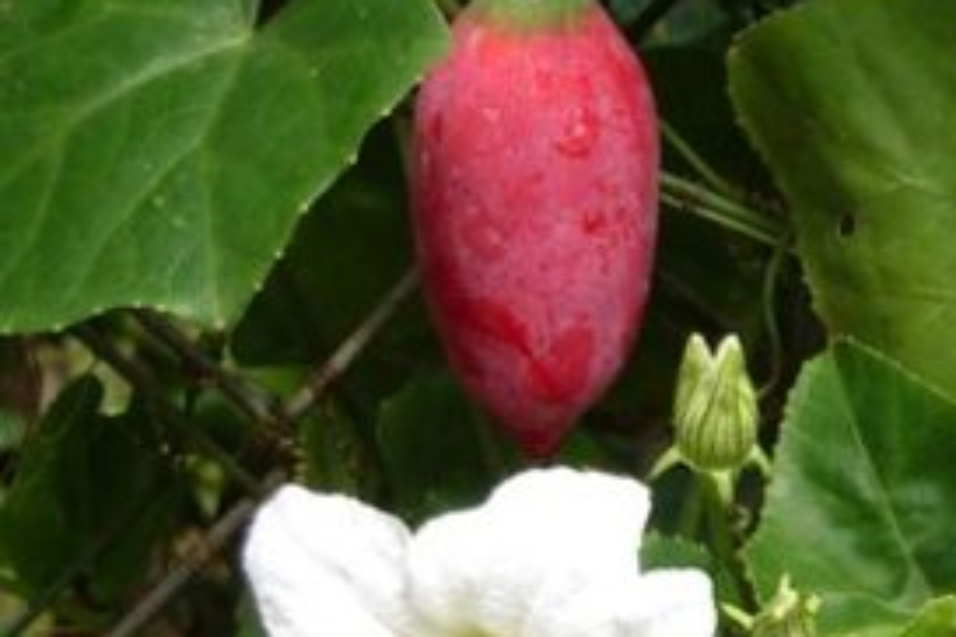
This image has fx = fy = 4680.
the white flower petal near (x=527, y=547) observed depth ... 45.2 cm
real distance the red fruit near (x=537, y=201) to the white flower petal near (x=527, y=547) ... 3.9 cm
